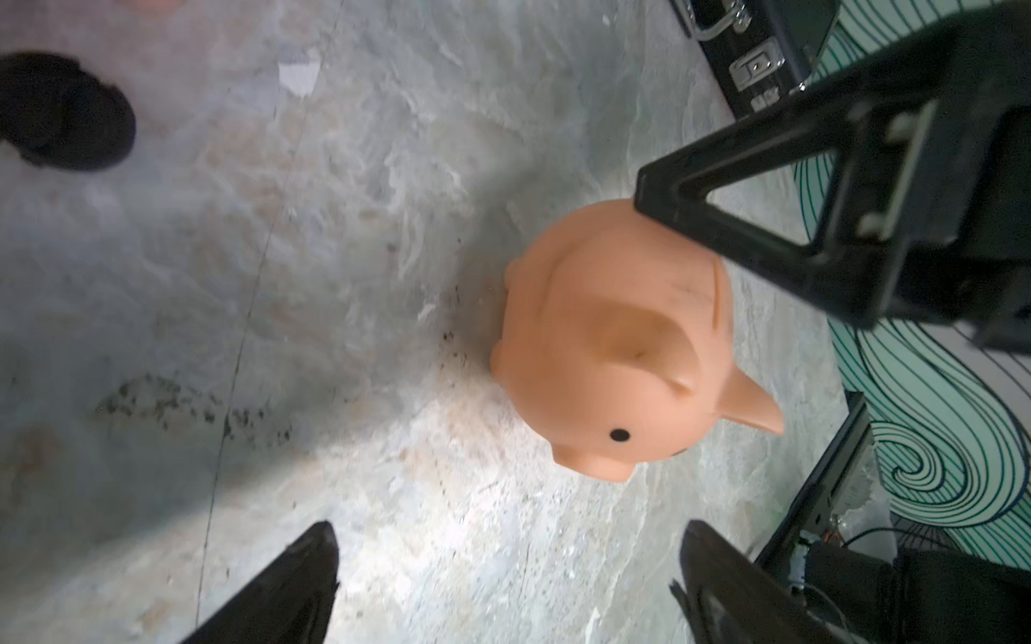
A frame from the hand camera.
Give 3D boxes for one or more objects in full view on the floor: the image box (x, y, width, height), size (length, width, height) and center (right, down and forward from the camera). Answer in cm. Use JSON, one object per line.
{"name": "orange piggy bank", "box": [491, 200, 292, 281], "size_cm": [10.3, 7.0, 10.6], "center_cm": [2.8, 1.3, 16.7]}

